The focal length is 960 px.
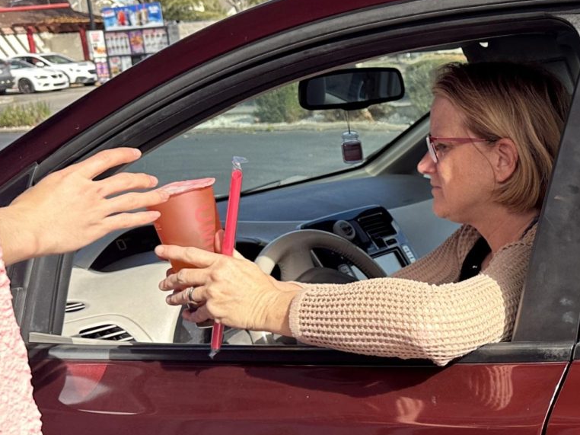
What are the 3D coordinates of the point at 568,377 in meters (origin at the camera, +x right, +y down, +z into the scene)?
(0.40, 0.23, 1.37)

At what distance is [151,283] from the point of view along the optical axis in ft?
8.03

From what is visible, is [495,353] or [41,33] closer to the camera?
[495,353]

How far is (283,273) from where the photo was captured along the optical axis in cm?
247

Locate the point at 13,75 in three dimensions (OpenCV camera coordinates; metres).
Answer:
(-9.83, -5.06, 34.24)

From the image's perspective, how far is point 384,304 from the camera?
1520mm

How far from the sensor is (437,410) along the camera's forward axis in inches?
56.3

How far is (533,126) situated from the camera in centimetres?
189

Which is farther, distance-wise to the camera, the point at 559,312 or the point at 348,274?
the point at 348,274

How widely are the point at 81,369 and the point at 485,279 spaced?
762mm

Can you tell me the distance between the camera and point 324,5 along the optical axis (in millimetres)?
1652

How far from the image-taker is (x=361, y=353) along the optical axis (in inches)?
61.3

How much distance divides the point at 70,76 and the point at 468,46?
34.3 meters

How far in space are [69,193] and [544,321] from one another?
0.78m

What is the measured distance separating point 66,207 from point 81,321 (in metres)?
0.78

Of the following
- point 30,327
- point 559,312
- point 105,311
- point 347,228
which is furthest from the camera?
point 347,228

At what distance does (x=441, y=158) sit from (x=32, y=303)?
869 mm

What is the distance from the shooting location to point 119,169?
217 cm

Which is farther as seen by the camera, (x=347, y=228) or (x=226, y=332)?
(x=347, y=228)

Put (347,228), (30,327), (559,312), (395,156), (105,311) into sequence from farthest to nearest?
(395,156)
(347,228)
(105,311)
(30,327)
(559,312)

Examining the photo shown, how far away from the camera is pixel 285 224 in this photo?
10.5 feet

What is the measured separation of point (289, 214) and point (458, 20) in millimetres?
1869

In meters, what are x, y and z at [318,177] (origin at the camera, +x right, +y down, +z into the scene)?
(0.12, -0.17, 4.15)
